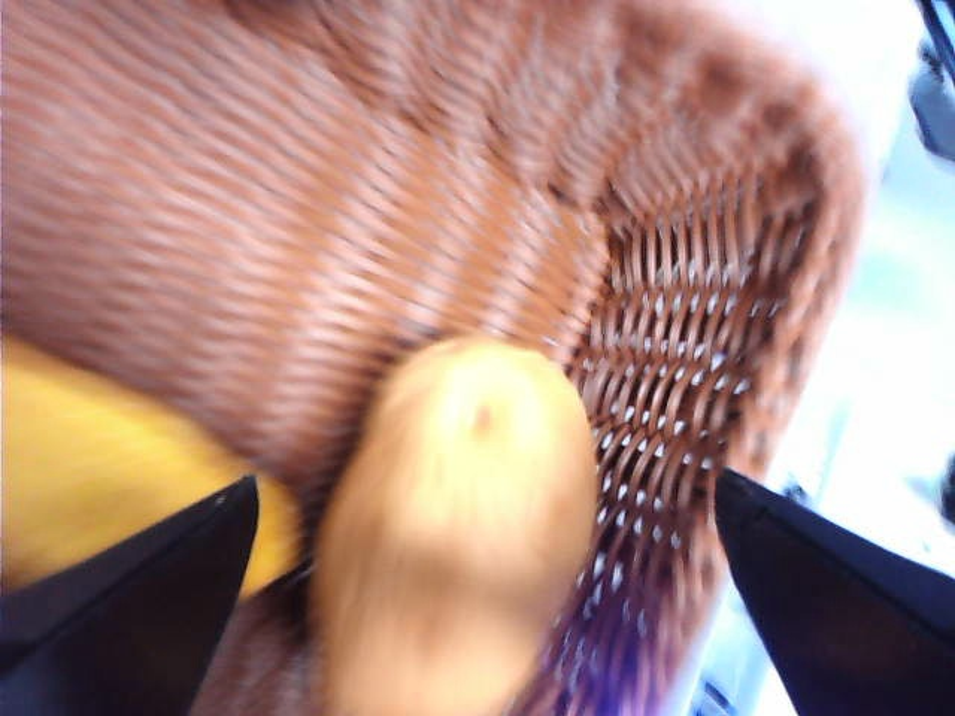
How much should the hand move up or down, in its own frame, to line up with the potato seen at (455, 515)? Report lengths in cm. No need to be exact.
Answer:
down by 3
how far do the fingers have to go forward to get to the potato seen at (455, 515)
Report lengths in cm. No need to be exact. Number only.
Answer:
4
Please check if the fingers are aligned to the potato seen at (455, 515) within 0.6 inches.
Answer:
nope
